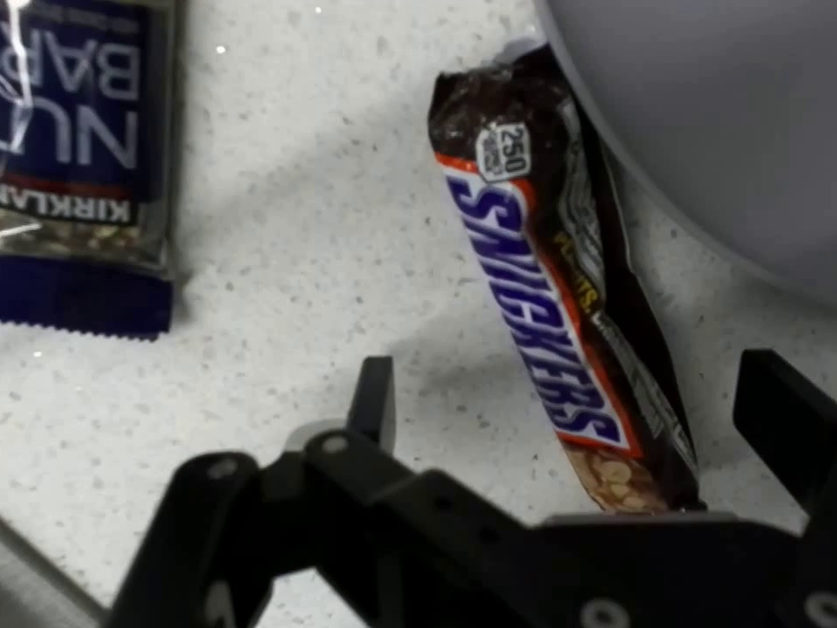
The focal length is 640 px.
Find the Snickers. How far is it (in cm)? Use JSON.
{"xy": [534, 301], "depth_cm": 14.4}
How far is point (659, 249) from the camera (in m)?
0.171
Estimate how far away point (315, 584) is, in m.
0.203
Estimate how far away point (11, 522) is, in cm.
18.2
